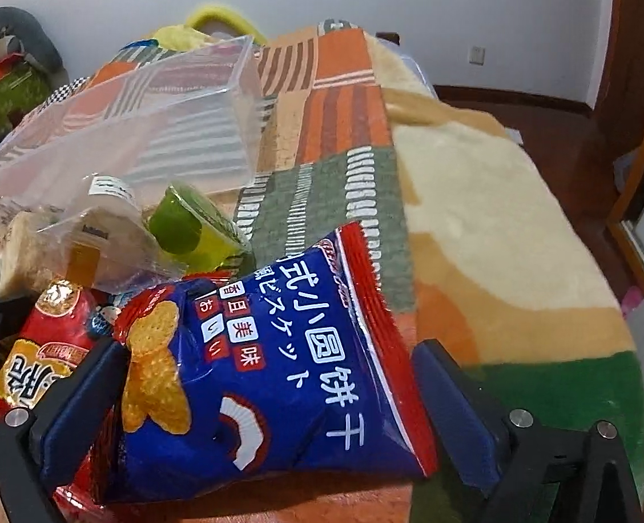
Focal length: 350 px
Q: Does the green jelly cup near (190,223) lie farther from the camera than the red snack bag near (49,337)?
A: Yes.
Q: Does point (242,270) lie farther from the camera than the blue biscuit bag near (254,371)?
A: Yes.
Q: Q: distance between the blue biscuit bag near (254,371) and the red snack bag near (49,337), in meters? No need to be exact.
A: 0.10
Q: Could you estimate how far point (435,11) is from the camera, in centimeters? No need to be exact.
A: 126
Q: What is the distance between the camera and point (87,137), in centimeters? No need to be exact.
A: 18
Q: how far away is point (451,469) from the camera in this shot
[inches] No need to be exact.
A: 4
